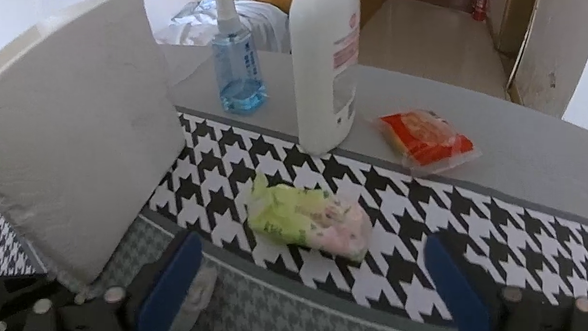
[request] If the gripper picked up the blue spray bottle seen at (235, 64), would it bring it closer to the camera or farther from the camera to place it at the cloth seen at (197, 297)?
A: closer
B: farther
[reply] A
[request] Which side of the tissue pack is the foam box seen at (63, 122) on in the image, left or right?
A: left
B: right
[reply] A
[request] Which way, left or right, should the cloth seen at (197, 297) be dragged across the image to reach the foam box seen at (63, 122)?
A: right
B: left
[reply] B
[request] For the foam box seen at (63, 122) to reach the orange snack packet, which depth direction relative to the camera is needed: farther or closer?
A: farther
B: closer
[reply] A
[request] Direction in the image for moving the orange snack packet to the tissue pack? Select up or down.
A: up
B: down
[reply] B
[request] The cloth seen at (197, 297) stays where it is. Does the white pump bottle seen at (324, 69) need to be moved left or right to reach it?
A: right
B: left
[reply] B
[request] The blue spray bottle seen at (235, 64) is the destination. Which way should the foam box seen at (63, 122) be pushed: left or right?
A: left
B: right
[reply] B
